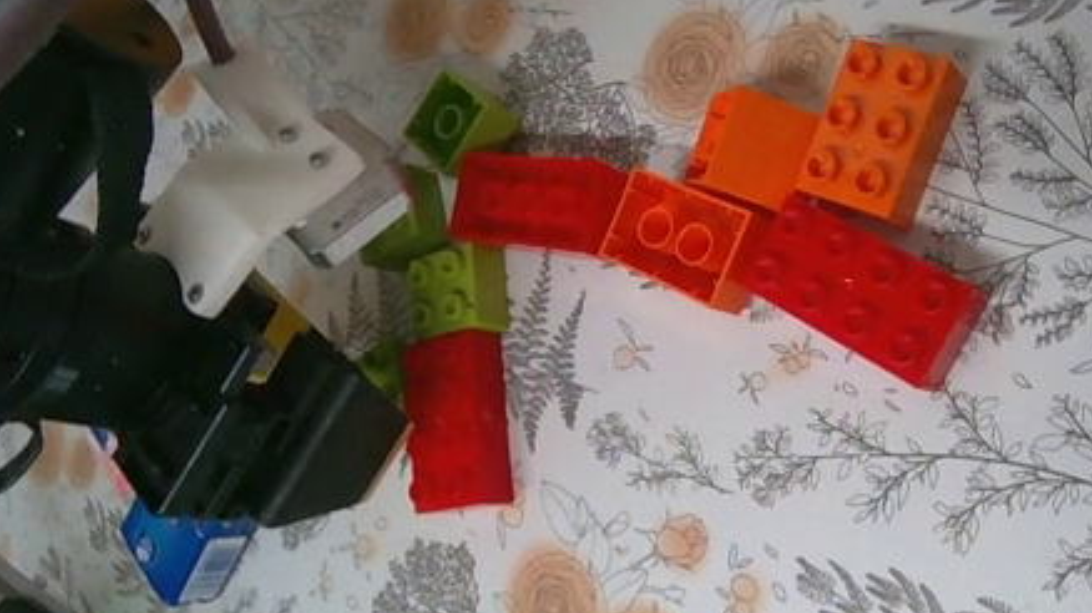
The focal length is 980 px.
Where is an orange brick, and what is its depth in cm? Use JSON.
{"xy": [896, 93], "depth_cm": 27.8}
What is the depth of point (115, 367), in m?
0.278
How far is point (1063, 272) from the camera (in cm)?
26.5
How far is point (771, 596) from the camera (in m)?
0.296
